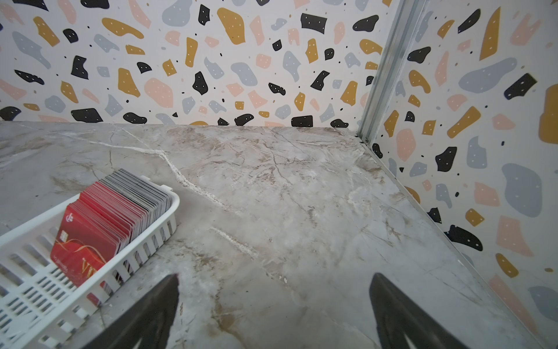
Query: Move the jaws to point at the white basket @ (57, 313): how far each way? (Unit: centimeters) Positive means right and down.
Result: [-14.6, 4.8]
Query: Camera-to-white basket range? (Unit: centimeters)
Result: 13.0
